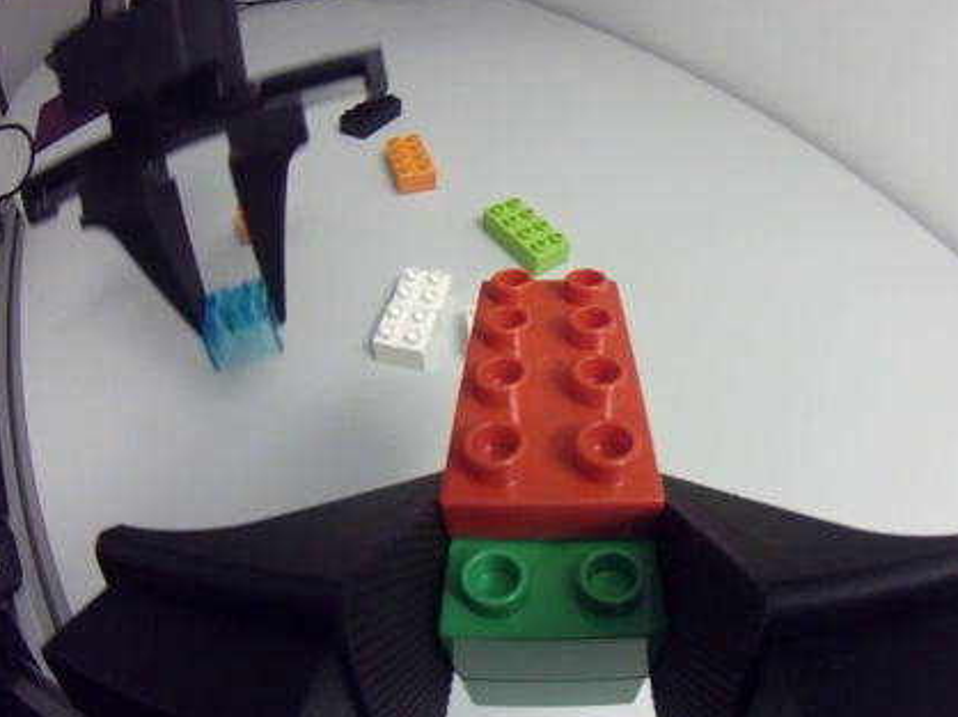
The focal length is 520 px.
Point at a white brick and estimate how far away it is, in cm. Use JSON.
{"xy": [411, 317], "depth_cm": 29.9}
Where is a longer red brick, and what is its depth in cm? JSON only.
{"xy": [551, 402], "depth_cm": 8.5}
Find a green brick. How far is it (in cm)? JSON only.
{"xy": [551, 608], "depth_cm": 6.5}
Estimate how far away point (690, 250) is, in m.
0.411
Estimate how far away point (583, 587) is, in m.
0.064
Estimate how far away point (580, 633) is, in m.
0.063
